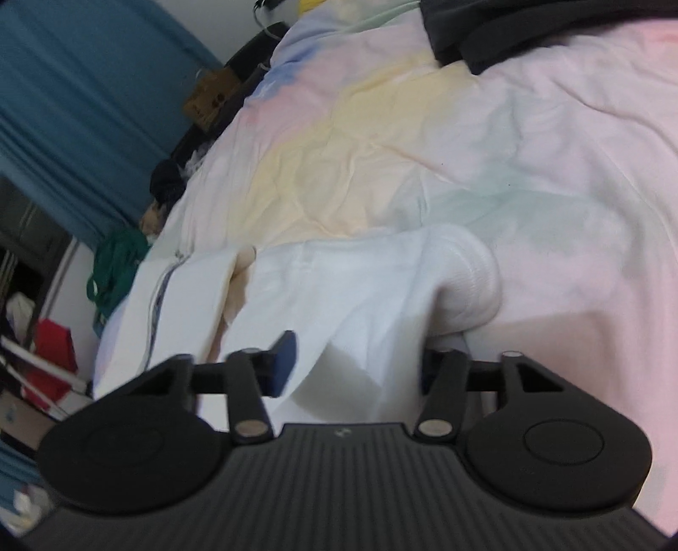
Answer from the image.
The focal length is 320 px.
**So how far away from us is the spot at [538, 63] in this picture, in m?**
0.21

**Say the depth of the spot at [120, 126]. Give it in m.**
1.26

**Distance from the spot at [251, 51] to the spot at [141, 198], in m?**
0.98

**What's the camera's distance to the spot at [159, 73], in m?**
1.35

